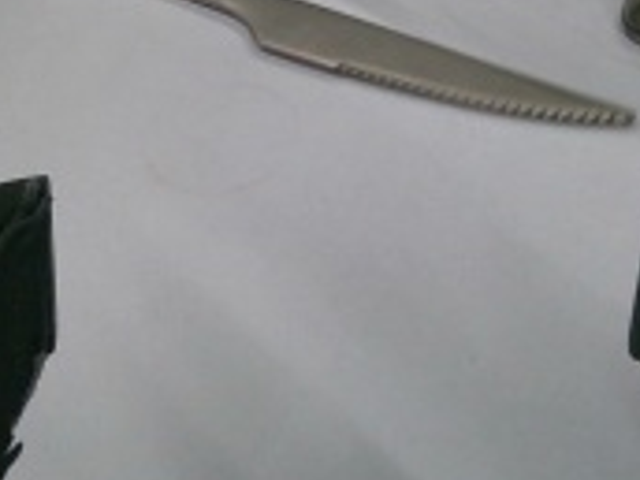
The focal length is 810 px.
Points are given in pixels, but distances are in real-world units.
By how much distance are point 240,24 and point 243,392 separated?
11.5 centimetres

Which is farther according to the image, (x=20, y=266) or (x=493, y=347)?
(x=493, y=347)

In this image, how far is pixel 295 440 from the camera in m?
0.15

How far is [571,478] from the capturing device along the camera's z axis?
142mm

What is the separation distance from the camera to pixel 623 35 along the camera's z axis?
212 millimetres

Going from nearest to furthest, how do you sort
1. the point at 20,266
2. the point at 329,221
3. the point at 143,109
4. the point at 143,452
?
the point at 20,266
the point at 143,452
the point at 329,221
the point at 143,109

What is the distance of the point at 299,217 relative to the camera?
181 mm

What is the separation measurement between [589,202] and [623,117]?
0.088 ft

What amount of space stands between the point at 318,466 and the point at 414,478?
1.7 centimetres

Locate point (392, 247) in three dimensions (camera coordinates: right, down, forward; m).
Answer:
(0.015, 0.001, 0.174)

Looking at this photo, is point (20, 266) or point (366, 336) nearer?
point (20, 266)

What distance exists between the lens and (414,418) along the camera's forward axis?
15.1cm

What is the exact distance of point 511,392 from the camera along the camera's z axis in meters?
0.15

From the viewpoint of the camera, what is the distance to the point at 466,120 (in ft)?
0.64

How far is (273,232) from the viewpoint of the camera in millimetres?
179

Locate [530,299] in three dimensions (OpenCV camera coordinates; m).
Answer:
(0.041, 0.011, 0.164)

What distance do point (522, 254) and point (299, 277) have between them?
46 millimetres

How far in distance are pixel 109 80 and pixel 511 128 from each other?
0.348ft

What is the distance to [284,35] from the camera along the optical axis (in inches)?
8.59

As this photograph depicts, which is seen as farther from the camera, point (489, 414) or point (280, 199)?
point (280, 199)

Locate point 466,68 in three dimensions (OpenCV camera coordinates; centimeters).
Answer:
(3.7, -4.4, 20.6)

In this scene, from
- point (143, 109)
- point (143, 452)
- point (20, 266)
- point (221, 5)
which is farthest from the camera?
point (221, 5)

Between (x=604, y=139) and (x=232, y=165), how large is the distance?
8.6 cm
